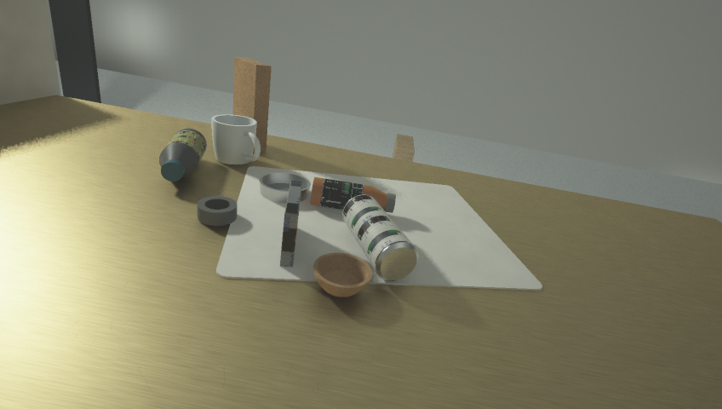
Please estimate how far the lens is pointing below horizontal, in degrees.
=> 24
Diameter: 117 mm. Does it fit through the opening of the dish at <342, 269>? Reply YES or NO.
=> NO
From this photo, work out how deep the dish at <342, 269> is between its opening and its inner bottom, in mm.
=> 16
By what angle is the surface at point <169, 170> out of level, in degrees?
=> 90
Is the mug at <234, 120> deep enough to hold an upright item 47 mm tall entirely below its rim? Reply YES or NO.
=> YES
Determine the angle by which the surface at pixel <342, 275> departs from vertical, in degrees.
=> 89
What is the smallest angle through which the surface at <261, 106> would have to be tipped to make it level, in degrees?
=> 90
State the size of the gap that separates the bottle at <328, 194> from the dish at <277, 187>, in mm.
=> 7
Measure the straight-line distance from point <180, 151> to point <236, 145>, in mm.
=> 109
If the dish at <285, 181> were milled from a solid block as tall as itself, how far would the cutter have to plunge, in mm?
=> 18
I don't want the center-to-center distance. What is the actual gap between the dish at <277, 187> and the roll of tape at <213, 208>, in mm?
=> 64
